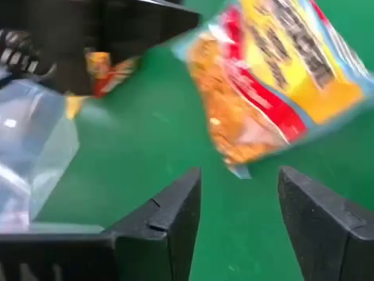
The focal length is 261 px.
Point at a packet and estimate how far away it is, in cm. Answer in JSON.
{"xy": [287, 81], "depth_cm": 16.6}
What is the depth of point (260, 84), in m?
0.178
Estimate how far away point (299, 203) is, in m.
0.084
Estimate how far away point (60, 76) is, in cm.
12.7
